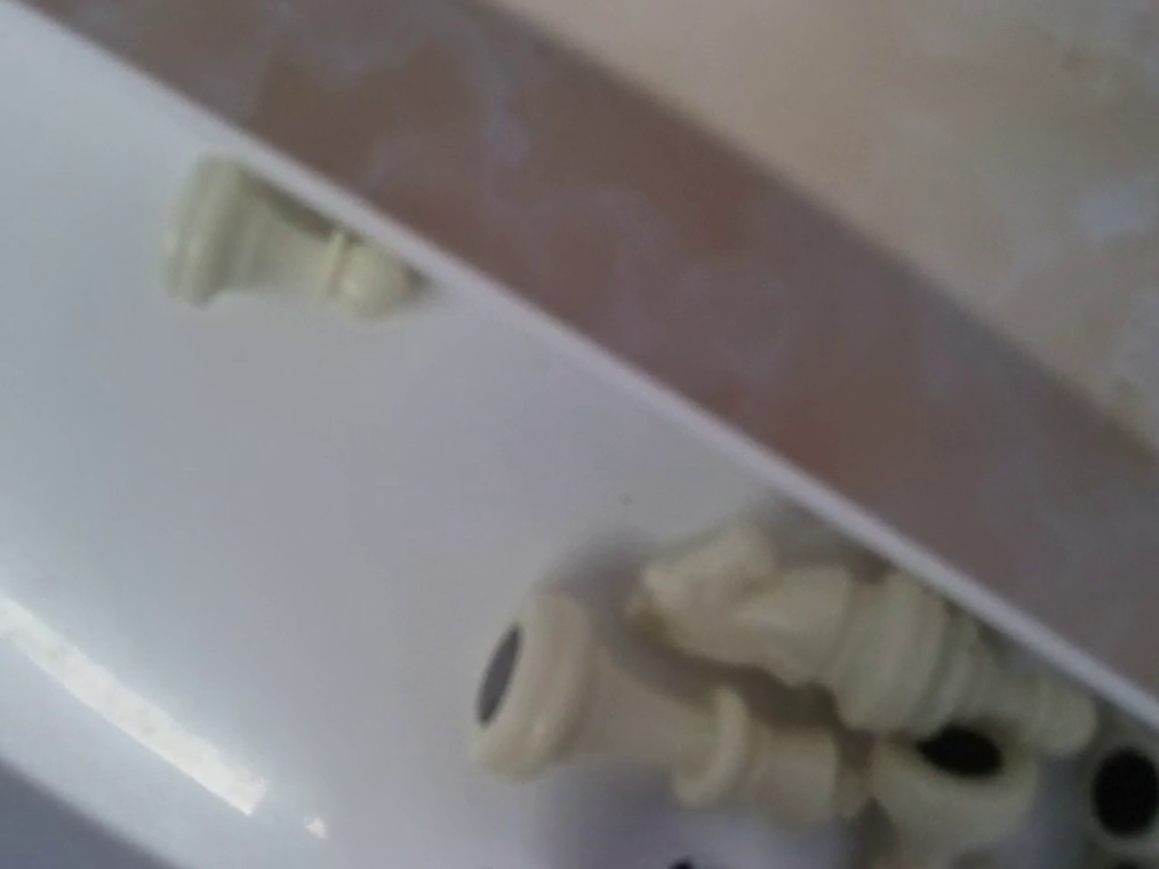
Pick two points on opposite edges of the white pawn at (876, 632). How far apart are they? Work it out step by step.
True size ≈ 1.7 cm
Edge pixels: (840, 714), (902, 574)
Size in pixels = √((902 − 840)² + (714 − 574)²) = 153 px
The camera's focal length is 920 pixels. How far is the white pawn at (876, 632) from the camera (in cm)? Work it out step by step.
Distance from the camera = focal length × true size ÷ size in pixels = 920 × 1.7 ÷ 153 = 10.2 cm
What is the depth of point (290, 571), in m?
0.10
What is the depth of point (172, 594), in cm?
9.8
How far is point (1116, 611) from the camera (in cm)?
10.7
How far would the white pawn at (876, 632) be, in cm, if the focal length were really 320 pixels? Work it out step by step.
Distance from the camera = focal length × true size ÷ size in pixels = 320 × 1.7 ÷ 153 = 3.6 cm
